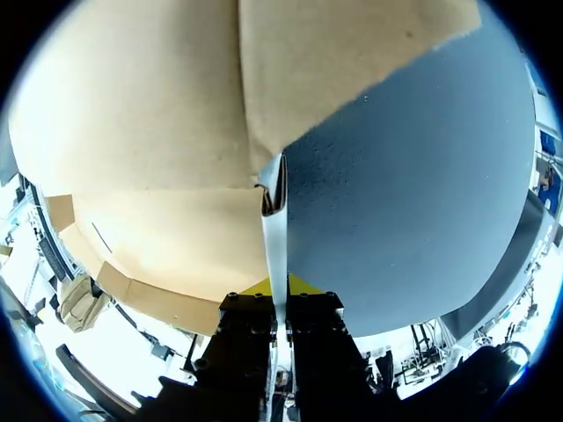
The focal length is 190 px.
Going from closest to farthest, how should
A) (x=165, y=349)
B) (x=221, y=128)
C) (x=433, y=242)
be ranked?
1. (x=221, y=128)
2. (x=433, y=242)
3. (x=165, y=349)

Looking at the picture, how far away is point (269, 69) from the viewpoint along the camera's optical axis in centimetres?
6.0

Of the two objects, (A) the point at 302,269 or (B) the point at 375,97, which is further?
(A) the point at 302,269

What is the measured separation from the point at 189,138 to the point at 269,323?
9.0 cm

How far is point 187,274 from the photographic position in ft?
0.432

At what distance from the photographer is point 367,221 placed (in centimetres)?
13.1

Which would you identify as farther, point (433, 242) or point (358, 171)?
point (433, 242)

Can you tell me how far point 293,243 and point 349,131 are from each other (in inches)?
3.61

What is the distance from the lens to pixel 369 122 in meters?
0.098

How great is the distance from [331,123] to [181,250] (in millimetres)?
132

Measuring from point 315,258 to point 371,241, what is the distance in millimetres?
49

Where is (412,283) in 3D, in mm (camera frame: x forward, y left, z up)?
(162, -147, -83)

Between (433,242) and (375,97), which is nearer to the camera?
(375,97)

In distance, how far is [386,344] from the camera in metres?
1.847

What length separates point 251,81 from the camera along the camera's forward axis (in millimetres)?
64

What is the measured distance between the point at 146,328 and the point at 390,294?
4.312 meters

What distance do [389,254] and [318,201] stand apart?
0.283 feet

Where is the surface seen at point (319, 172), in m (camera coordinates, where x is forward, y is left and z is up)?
(0.117, -0.023, 0.025)

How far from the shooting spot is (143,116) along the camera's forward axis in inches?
2.74

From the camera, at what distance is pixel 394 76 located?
80 mm

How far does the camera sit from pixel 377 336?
5.557 feet

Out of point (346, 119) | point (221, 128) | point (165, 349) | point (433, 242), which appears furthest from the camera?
point (165, 349)

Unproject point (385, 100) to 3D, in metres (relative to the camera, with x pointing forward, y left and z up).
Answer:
(0.090, -0.066, 0.071)
